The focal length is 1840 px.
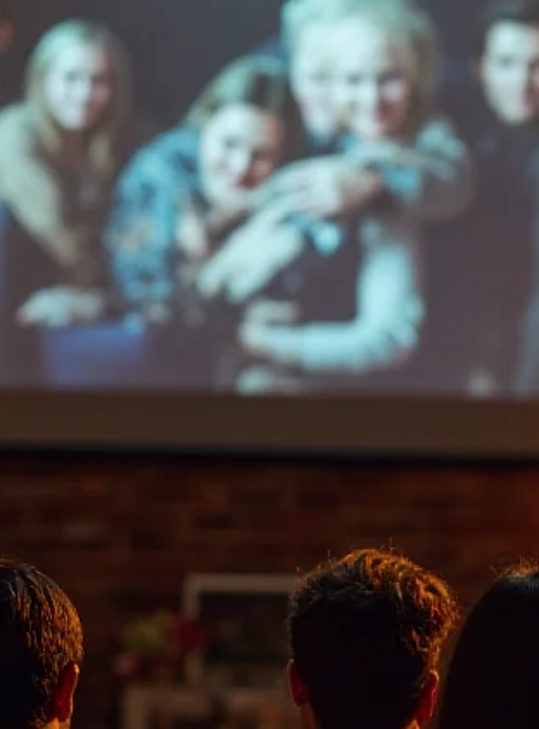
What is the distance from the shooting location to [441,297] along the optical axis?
4.94m

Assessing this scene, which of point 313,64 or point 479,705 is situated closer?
point 479,705

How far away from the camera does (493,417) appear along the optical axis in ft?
16.1

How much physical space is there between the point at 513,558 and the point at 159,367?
1.08 m

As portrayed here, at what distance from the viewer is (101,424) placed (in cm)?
492

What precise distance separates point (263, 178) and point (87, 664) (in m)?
1.39

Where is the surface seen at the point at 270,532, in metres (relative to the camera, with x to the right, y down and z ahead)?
(0.00, 0.45, 4.92)

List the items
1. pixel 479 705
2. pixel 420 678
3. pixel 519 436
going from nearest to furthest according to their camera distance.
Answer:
pixel 479 705 → pixel 420 678 → pixel 519 436

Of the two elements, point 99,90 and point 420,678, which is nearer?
point 420,678

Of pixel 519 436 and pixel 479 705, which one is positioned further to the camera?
pixel 519 436

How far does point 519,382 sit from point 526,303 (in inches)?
8.4

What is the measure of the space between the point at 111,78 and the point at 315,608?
3285mm

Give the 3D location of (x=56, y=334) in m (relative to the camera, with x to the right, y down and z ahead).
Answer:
(-0.58, -0.08, 4.95)

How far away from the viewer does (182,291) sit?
4953mm

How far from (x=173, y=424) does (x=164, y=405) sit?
56mm

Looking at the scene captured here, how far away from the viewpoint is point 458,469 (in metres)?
4.92

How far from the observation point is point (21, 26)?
196 inches

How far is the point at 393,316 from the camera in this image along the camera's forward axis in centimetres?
494

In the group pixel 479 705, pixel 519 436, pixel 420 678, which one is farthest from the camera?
pixel 519 436

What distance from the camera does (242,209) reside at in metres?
4.96

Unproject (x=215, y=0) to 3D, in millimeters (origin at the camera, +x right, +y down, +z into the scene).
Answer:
(-146, -969, 4957)

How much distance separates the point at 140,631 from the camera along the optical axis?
4.66 m

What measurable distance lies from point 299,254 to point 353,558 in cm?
302
